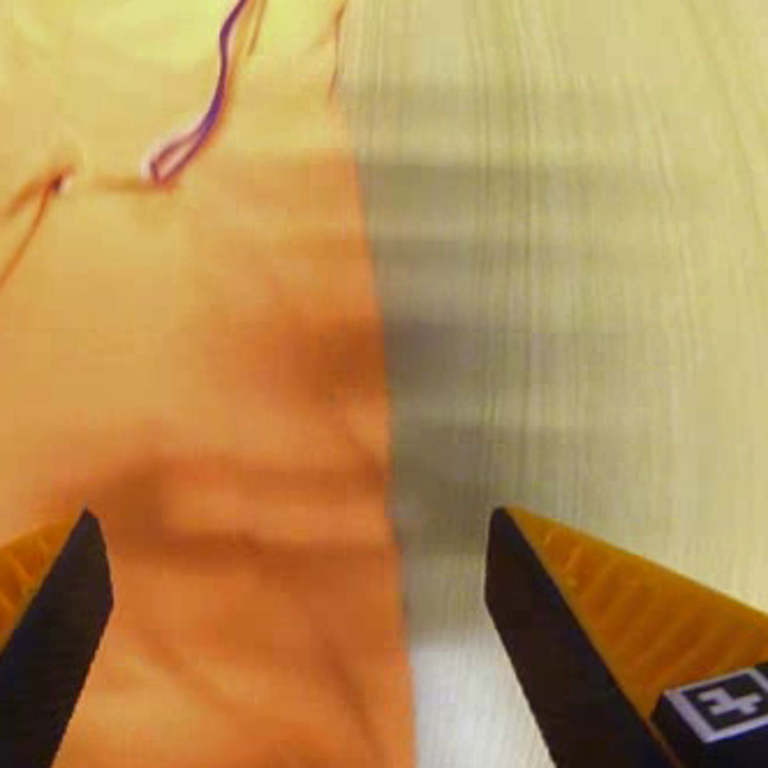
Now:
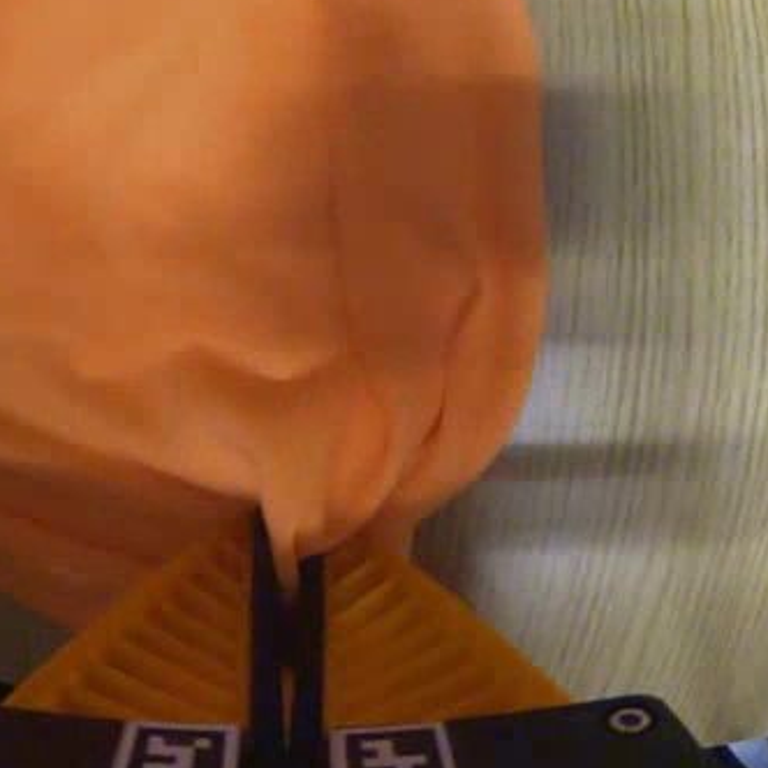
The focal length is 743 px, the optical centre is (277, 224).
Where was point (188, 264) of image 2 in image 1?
[158, 708]
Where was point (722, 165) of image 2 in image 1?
hidden
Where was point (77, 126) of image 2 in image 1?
hidden
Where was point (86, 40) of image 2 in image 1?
hidden
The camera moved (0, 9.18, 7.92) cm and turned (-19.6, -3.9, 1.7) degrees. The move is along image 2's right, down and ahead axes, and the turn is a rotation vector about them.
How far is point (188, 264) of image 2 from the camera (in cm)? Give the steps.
Same point in image 1: (158, 708)
Lens distortion: too large to triangulate
Depth by eye ≈ 15.7 cm
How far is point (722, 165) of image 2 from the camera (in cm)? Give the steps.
Same point in image 1: hidden, so can't triangulate
Depth by eye ≈ 14.5 cm
